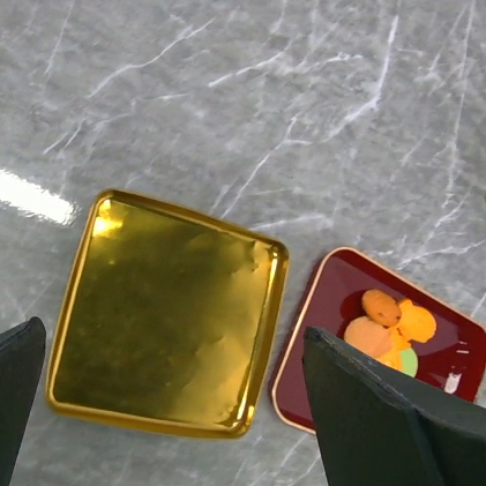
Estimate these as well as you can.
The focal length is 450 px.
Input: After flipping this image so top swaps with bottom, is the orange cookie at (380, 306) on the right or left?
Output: right
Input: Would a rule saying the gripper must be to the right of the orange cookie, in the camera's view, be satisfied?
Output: no
